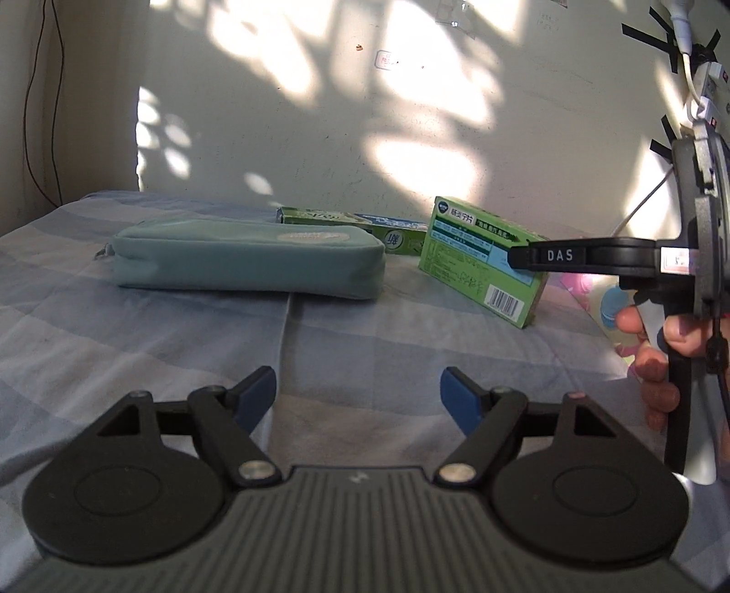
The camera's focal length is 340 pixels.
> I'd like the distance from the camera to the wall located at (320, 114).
Roughly 37.5 cm.
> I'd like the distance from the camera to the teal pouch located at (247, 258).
Roughly 22.3 cm.
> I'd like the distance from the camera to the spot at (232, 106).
Roughly 36.8 cm.
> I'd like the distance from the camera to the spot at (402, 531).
Roughly 4.6 cm.
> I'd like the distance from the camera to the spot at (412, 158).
Roughly 39.8 cm.
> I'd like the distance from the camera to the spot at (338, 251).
Roughly 23.7 cm.
